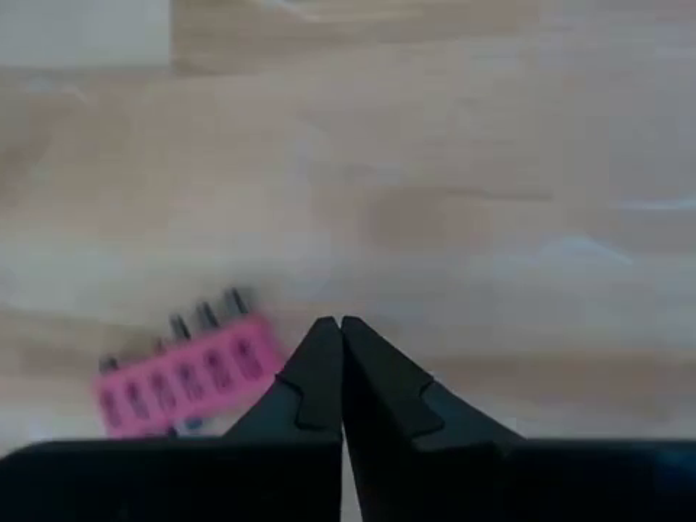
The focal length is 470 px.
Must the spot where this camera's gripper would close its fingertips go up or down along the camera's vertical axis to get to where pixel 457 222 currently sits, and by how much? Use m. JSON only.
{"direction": "up", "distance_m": 0.027}

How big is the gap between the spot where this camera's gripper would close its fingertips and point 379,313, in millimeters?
9

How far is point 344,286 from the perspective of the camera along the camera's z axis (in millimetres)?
112

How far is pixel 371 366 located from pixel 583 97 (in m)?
0.071

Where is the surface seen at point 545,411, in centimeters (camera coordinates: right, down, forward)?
(4.3, 3.3, 10.6)

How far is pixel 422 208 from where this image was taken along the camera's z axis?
0.108 m

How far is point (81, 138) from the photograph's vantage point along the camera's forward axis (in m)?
0.121

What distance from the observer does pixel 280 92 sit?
111 mm

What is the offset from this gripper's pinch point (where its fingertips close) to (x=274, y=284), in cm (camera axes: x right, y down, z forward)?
(-1.9, -1.3, 0.5)

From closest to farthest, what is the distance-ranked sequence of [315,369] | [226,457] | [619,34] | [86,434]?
[226,457] → [315,369] → [619,34] → [86,434]

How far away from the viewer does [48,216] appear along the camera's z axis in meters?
0.124

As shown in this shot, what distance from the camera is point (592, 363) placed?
0.104 metres

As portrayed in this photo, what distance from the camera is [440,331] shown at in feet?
0.357

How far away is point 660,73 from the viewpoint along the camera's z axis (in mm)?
98

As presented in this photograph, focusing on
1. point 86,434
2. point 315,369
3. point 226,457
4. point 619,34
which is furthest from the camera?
point 86,434

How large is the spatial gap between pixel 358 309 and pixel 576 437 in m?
0.054

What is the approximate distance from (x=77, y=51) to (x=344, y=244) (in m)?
0.089

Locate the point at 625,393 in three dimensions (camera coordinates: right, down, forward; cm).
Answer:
(5.8, 2.8, 10.3)

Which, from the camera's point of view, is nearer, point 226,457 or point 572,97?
point 226,457

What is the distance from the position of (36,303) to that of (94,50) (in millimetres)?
72

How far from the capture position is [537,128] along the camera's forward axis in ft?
0.337

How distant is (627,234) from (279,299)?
77 mm

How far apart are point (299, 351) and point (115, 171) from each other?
0.076m

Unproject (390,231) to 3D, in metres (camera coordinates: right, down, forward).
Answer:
(0.009, -0.007, 0.109)

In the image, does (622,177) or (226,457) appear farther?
(622,177)

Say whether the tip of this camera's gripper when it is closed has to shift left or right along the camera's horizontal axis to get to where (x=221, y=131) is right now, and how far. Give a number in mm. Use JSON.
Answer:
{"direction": "left", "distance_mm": 32}

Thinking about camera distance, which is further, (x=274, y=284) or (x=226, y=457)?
(x=274, y=284)
